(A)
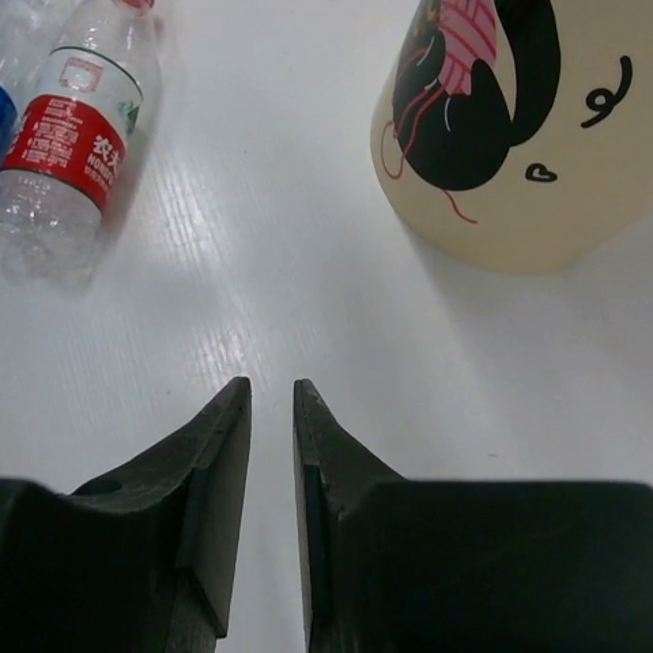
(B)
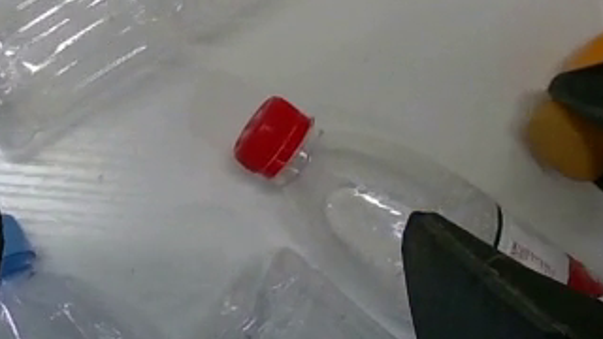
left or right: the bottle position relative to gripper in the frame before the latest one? Left.
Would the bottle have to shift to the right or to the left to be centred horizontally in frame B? Right.
